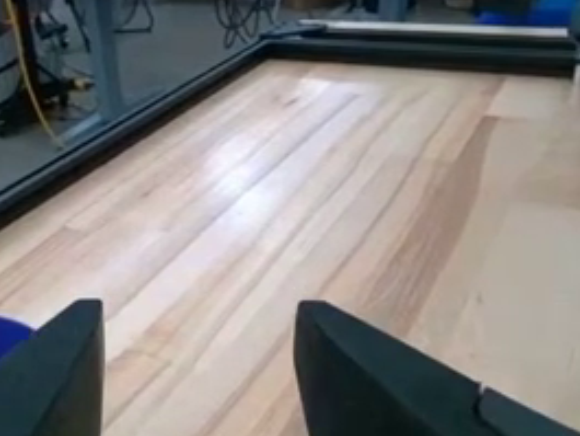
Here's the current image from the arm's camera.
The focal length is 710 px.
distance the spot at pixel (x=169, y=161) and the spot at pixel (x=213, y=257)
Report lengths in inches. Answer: About 6.3 in.
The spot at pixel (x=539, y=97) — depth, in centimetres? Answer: 67.9 cm.
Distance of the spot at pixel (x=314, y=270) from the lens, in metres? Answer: I'd estimate 0.423 m.
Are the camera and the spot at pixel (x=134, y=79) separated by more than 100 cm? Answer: Yep.
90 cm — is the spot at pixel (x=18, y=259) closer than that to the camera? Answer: Yep.
